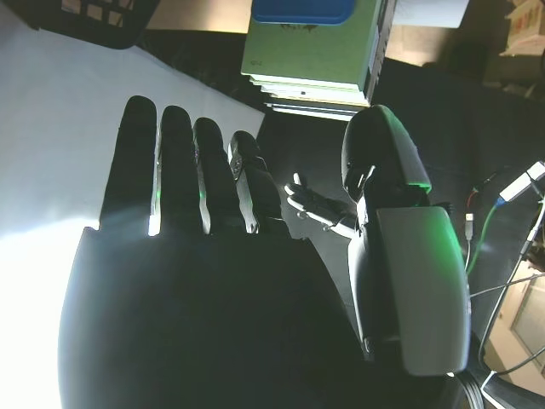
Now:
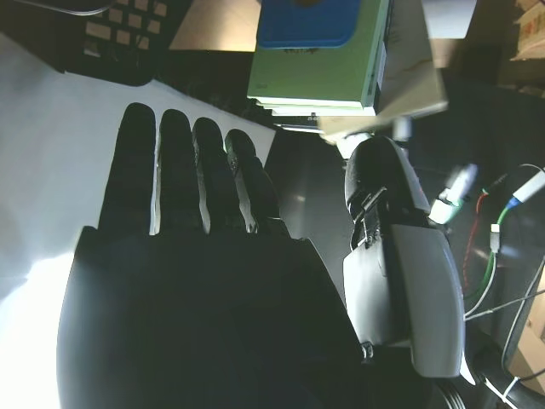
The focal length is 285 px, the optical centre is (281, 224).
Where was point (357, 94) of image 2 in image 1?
[354, 76]
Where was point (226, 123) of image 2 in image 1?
[213, 104]
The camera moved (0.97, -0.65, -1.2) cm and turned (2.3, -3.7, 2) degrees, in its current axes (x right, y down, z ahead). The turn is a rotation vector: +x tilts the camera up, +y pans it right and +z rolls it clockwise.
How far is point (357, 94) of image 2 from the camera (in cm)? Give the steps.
In image 1: (354, 76)
Lens distortion: small
Without the rotation = (354, 76) rotated by (-2.3, 3.7, -2) degrees = (367, 85)
Shift in x = 367 - 357 = 10 px
Pixels from centre = 367 - 281 = 86 px
Depth = (focal length * move right - pixels from centre * move ahead) / shift = (285 * 0.97 - 86 * (-1.2)) / 10 = (276.45 - (-103.2)) / 10 = 379.65 / 10 = 38.0 cm
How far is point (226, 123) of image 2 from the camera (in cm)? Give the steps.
In image 1: (213, 104)
Lens distortion: small
Without the rotation = (213, 104) rotated by (-2.3, 3.7, -2) degrees = (229, 121)
Shift in x = 229 - 226 = 3 px, too small to triangulate
Estimated depth: about 64.6 cm
